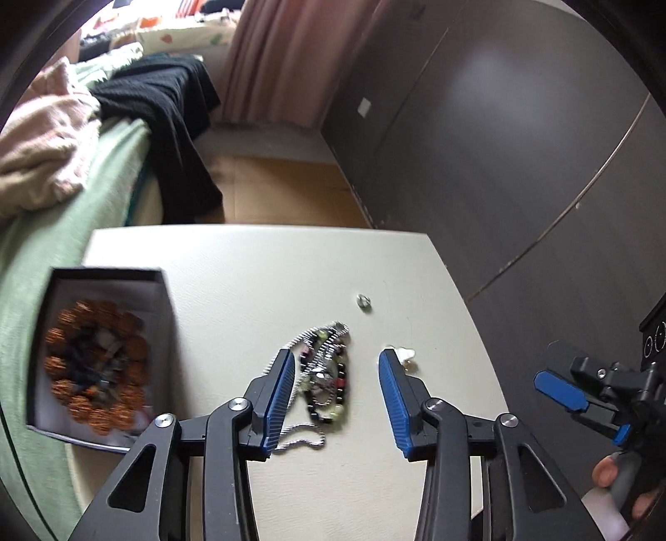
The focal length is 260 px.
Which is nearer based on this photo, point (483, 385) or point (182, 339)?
point (182, 339)

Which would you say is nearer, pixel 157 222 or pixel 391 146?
pixel 157 222

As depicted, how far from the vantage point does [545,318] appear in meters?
0.439

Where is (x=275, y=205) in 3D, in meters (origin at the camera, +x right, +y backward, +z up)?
(-0.226, -0.925, 0.318)

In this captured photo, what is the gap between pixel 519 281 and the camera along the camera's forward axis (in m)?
0.503

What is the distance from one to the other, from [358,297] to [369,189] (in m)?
0.916

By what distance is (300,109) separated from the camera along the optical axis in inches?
47.97

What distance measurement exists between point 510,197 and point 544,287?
0.236 meters

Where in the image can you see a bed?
[54, 232]

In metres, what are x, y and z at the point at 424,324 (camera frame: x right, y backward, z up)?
(0.096, -0.263, -0.038)

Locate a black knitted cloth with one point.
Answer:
(166, 96)

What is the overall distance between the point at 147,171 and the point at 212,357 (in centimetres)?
53.0

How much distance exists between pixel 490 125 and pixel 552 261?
0.401m

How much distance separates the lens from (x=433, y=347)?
0.250 meters

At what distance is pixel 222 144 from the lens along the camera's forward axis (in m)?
1.053

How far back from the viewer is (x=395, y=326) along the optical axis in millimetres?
248

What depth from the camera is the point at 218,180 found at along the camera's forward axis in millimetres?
899

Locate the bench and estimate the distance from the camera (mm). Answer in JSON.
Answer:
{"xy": [258, 274], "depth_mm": 225}

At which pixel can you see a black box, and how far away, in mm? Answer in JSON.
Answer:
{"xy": [165, 300], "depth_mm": 140}

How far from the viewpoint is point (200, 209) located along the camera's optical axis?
0.720m

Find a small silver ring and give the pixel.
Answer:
(364, 301)
